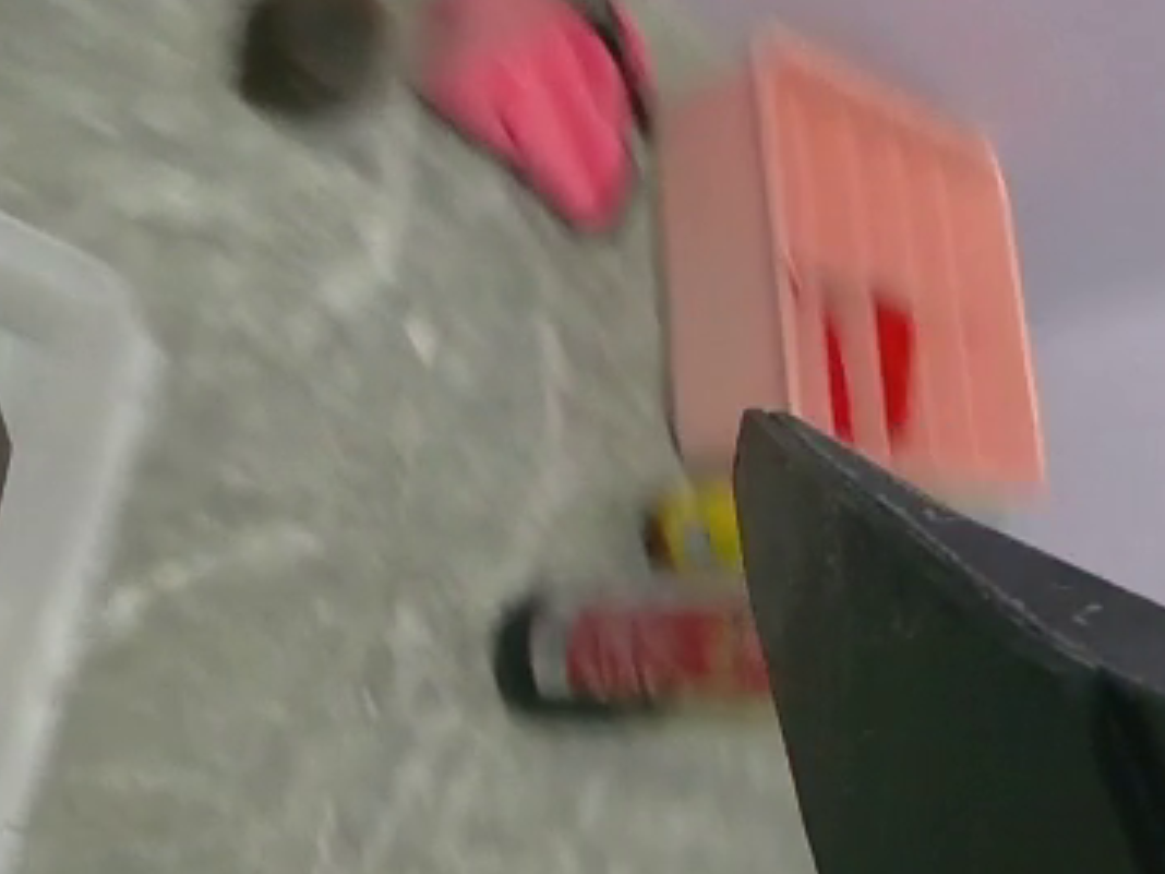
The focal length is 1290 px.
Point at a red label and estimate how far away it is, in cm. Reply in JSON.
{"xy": [629, 656], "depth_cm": 51.9}
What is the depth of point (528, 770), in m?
0.578
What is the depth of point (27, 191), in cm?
46.4
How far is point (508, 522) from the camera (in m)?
0.600
